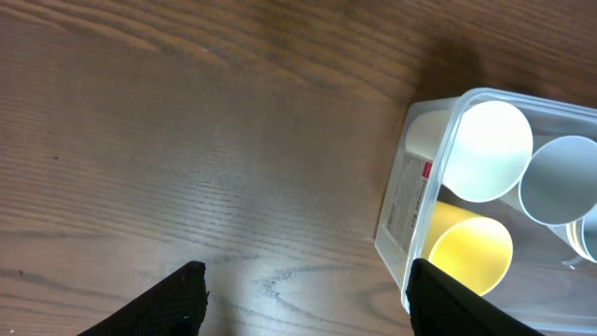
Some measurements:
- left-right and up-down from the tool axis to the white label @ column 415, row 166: Right by 9.8 cm, down by 3.9 cm.
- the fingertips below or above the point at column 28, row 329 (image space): Above.
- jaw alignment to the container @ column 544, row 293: Right by 31.2 cm, down by 23.9 cm.
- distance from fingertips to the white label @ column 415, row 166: 19.2 cm.
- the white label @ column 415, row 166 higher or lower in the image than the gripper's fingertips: Higher.
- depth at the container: 38.3 cm.
